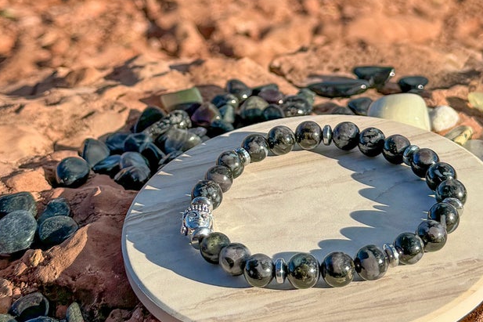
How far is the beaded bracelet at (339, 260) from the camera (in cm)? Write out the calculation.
Opposite edges: (187, 205), (465, 203)
True span ≈ 7.0 cm
Span in pixels = √((465 − 187)² + (205 − 203)²) = 278 px
Focal length ≈ 1100 px
Depth = focal length × true span / span in pixels = 1100 × 7.0 / 278 = 27.7 cm
